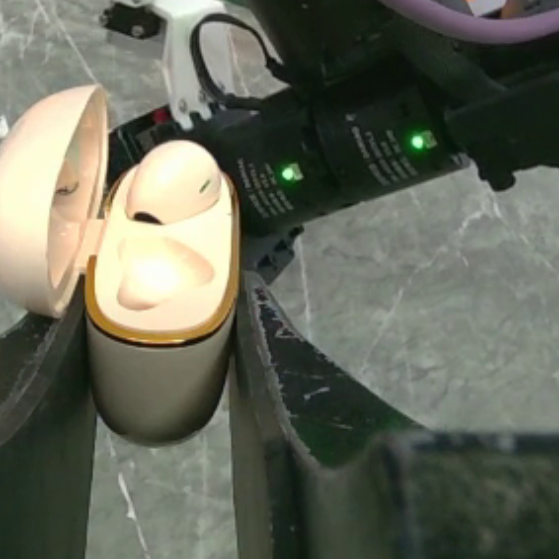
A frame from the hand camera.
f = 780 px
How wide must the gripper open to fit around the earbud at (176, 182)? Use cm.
1.5 centimeters
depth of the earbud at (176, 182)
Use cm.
13.0 centimeters
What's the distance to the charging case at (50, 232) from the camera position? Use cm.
10.8 centimeters
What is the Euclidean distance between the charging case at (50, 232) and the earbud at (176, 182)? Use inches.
1.1 inches
